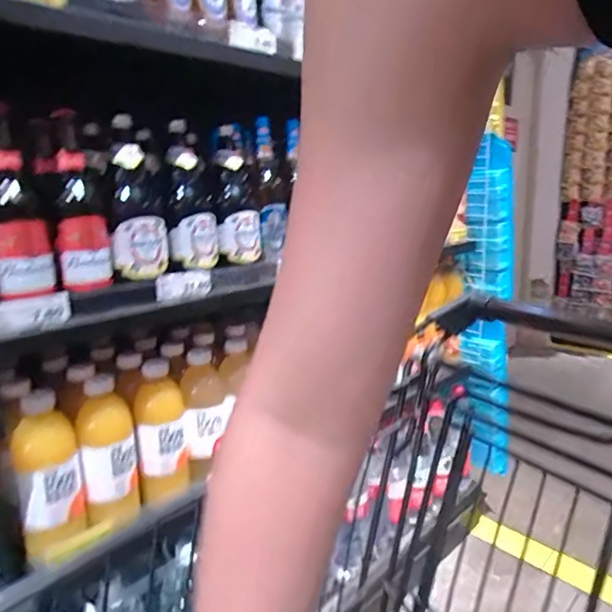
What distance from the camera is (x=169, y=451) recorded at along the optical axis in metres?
0.788

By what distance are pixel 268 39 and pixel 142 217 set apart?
0.373 metres

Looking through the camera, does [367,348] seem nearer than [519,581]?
Yes

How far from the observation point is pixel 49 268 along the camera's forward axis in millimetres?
613

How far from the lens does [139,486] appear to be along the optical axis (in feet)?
2.479

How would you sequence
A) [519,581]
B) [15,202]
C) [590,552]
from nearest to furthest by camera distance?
[590,552], [519,581], [15,202]

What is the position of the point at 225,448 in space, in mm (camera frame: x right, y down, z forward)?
(-45, 79, 268)

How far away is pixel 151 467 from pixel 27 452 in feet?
0.586

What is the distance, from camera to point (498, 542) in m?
0.388

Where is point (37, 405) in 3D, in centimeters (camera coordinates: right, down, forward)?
(-37.2, 13.8, 66.5)

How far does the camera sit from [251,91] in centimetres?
83.4

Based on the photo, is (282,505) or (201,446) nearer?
(282,505)

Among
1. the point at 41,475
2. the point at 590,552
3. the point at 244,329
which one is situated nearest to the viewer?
the point at 590,552

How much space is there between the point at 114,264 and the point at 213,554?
0.511 m

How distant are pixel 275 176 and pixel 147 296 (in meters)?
0.350

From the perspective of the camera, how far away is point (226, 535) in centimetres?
25.5

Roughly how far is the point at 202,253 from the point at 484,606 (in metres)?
0.592

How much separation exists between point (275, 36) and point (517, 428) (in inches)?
28.17

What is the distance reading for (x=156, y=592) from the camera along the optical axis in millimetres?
858

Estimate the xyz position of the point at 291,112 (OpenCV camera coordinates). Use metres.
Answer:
(-0.027, -0.366, 0.907)

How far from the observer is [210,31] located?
0.711 meters

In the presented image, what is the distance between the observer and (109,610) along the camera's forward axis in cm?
79.6
